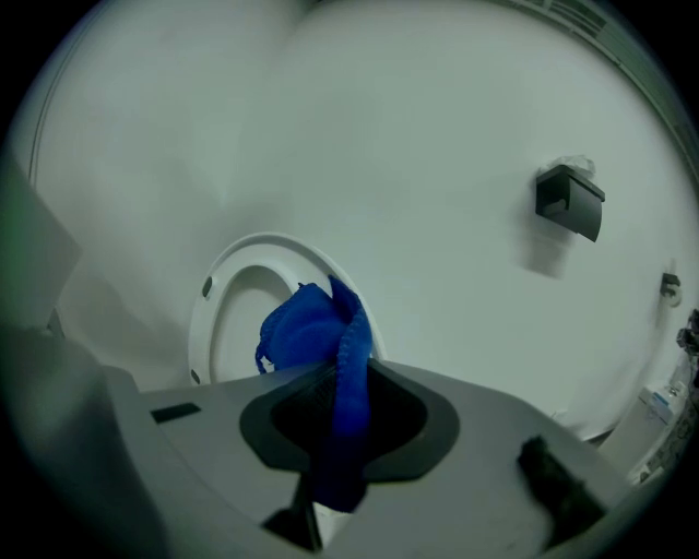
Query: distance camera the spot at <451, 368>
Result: Estimated at 35.8 cm.
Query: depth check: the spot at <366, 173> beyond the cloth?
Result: Yes.
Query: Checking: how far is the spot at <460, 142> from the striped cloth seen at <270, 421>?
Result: This image doesn't seem to have a striped cloth in it.
